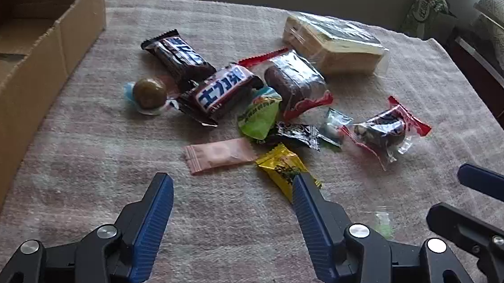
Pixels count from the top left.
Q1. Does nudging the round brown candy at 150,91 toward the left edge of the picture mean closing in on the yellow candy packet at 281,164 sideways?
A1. no

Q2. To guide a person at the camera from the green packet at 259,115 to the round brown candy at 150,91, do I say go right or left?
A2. left

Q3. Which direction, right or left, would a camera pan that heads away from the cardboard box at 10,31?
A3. right

